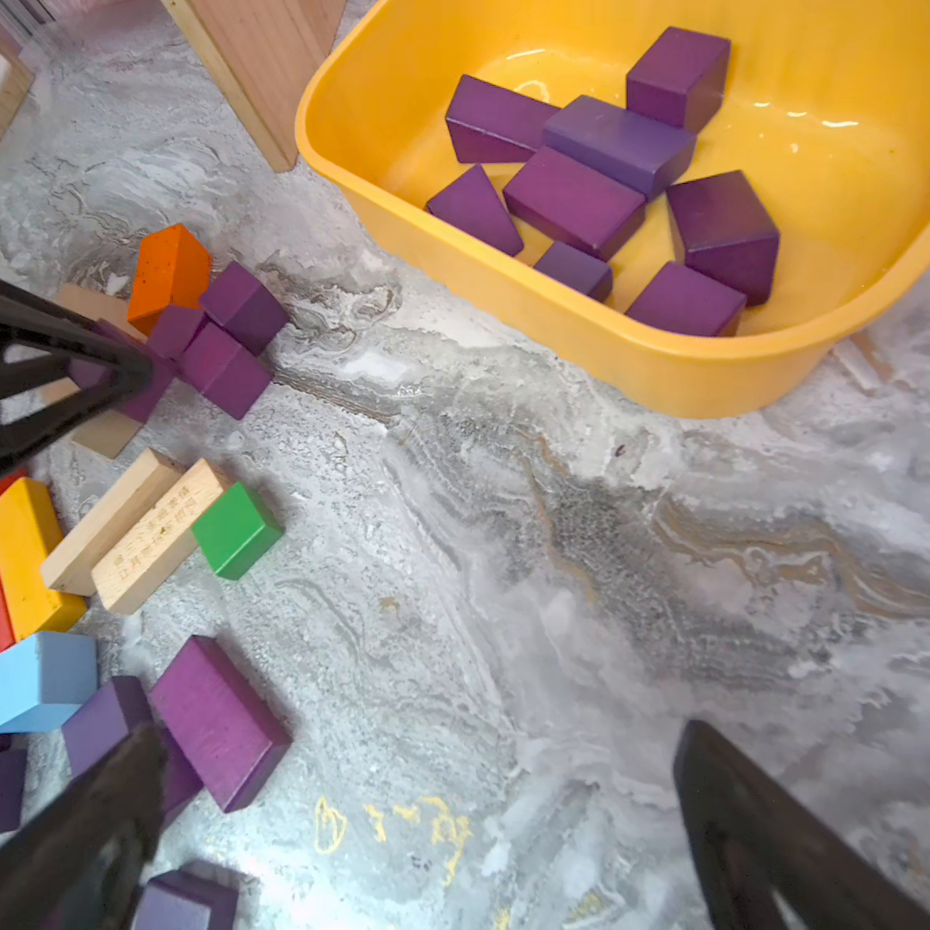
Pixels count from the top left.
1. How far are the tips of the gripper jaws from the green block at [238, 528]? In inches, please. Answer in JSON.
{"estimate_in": 6.2}
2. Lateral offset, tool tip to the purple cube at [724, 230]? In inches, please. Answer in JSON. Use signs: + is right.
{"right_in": 4.5}
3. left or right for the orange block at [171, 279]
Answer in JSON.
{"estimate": "left"}
